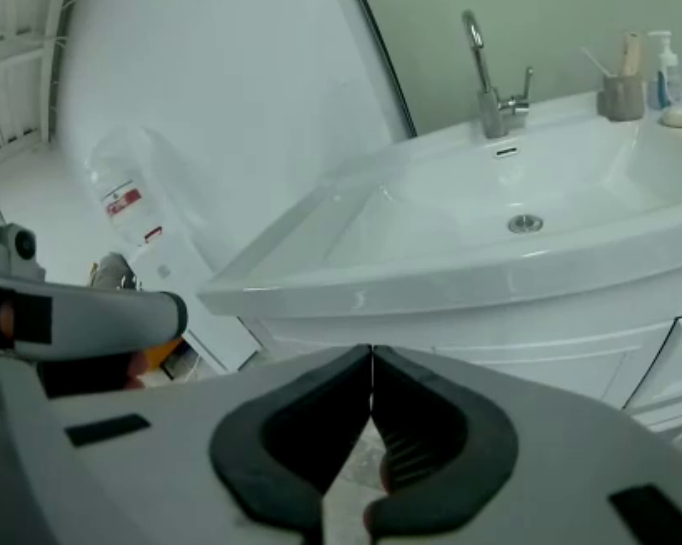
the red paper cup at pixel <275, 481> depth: red paper cup not found
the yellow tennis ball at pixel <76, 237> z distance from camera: no yellow tennis ball in this image
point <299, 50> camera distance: 52.0 centimetres
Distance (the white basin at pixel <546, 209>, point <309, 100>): 65.9 centimetres
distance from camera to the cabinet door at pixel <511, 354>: 25.5 centimetres
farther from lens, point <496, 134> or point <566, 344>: point <496, 134>
